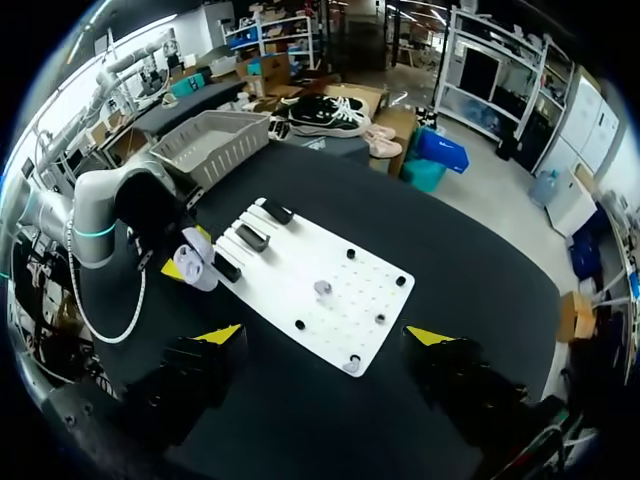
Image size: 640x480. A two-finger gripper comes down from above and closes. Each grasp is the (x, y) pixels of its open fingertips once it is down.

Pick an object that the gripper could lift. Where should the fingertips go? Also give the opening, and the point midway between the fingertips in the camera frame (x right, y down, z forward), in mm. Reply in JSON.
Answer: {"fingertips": [[246, 253], [264, 233]], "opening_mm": 42, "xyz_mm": [-104, -12, 309]}

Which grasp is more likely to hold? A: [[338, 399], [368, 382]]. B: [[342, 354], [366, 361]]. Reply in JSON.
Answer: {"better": "B", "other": "misses"}

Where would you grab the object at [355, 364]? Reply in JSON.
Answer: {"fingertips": [[334, 356], [370, 366]]}

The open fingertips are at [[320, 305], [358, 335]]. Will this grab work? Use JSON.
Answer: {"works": false, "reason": "finger_hits_object"}

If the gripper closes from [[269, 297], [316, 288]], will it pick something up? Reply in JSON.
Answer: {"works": false, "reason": "finger_hits_object"}

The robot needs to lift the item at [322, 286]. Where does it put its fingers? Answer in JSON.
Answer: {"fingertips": [[312, 282], [334, 299]]}

